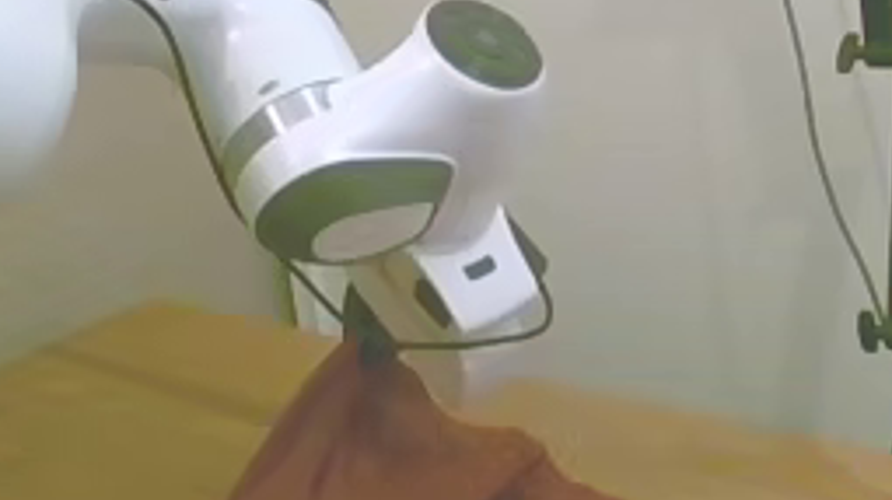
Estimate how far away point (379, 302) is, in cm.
90.3
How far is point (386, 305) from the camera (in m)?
0.897
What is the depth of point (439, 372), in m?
0.871
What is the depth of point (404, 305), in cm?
87.8
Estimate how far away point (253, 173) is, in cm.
72.2
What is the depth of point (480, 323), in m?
0.810
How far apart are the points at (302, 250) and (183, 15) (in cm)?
13.9
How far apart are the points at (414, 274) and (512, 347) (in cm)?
8.4
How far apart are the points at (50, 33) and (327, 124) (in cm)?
18.8
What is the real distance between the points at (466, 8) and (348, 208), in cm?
13.1
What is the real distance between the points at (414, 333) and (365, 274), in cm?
5.4
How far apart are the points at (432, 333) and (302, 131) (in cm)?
20.9
